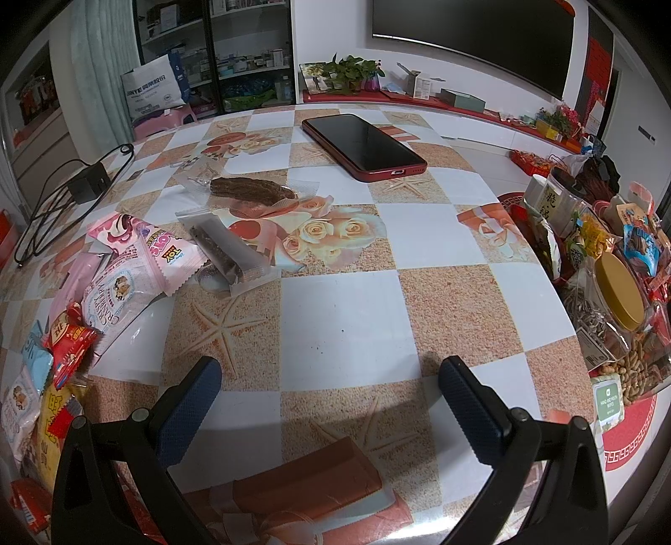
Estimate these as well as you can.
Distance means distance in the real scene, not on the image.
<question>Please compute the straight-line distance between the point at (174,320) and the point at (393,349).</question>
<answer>I'd say 12.1cm.</answer>
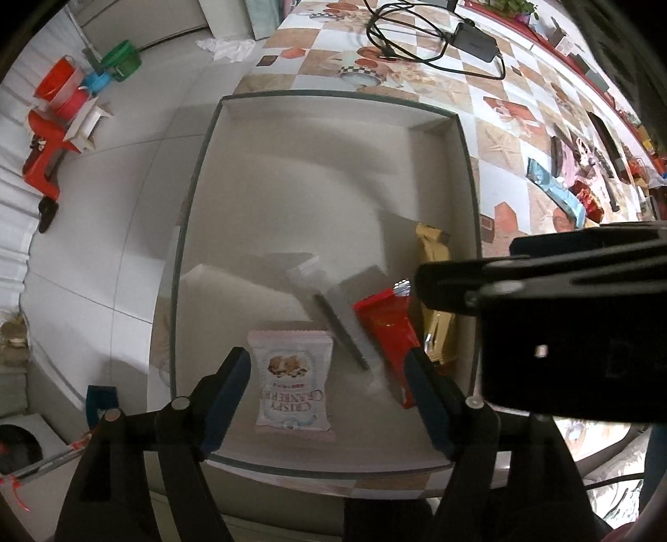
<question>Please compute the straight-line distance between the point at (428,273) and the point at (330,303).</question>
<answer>I'd say 9.4cm.</answer>
